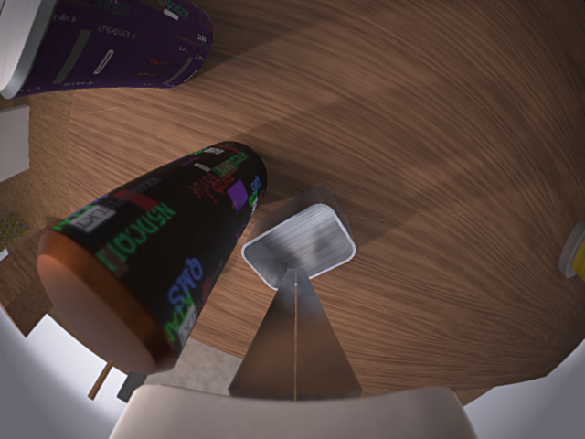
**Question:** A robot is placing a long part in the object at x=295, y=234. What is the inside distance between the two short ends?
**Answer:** approx. 64 millimetres

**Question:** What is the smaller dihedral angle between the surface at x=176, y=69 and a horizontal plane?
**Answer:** approx. 90°

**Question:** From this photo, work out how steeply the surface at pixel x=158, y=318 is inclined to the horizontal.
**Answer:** approx. 87°

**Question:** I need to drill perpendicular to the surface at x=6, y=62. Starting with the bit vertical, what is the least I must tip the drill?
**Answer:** approx. 0°

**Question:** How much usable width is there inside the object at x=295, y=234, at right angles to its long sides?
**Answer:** approx. 41 millimetres

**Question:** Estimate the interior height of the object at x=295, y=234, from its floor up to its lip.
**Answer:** approx. 31 millimetres

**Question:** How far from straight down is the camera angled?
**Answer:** approx. 27°

